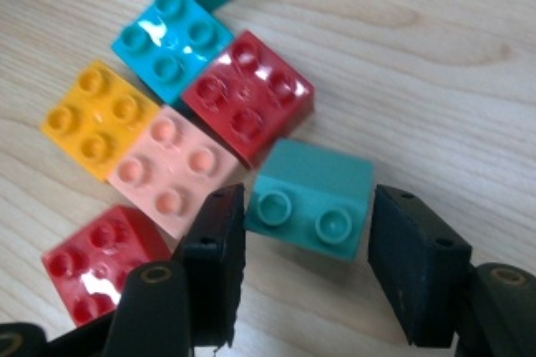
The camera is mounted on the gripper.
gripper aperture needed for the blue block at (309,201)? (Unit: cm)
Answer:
~2.7 cm.
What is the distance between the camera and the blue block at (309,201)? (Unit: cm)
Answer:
~8.6 cm.
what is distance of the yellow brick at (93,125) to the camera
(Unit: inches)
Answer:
~4.7 in.
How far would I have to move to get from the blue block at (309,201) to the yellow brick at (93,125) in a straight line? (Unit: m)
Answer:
~0.080 m.
